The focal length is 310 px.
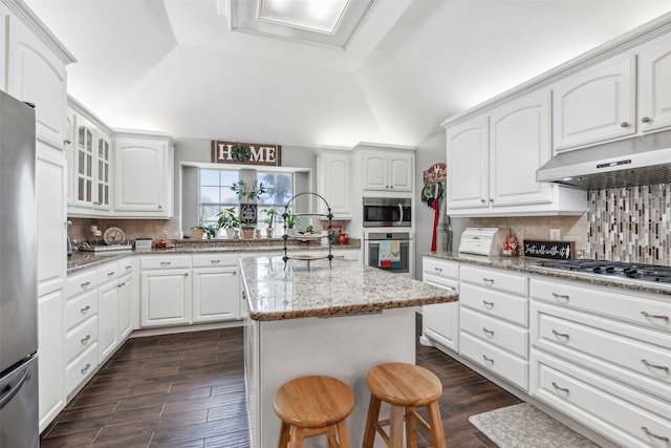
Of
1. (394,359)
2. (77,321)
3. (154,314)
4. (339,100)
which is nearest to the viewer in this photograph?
(394,359)

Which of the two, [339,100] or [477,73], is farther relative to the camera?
[339,100]

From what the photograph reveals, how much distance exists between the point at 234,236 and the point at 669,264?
161 inches

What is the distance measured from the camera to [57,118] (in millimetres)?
1841

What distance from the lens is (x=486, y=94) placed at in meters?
3.02

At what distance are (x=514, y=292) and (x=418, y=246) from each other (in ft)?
7.07

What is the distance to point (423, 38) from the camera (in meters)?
2.91

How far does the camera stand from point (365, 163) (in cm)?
407

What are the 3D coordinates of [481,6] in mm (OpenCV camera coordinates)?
(1133, -1681, 2371)

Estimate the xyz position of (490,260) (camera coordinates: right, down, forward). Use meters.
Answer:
(1.23, 0.29, 2.43)

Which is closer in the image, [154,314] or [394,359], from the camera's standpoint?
[394,359]

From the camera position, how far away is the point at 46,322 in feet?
5.63

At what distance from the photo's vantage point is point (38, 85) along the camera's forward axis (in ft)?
5.46

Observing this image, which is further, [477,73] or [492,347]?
[477,73]

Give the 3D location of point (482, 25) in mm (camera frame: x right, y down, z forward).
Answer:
(1198, -1612, 2490)

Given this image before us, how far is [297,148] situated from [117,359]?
3211 mm

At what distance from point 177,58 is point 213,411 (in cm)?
341

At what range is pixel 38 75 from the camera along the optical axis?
1663mm

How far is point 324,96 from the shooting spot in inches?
159

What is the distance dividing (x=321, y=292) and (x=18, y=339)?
1.17m

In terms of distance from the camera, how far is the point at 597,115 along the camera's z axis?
1898 mm

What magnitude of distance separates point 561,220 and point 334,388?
7.58ft

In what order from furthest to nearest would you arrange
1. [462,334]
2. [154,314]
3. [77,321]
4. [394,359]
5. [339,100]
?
[339,100] → [154,314] → [462,334] → [77,321] → [394,359]
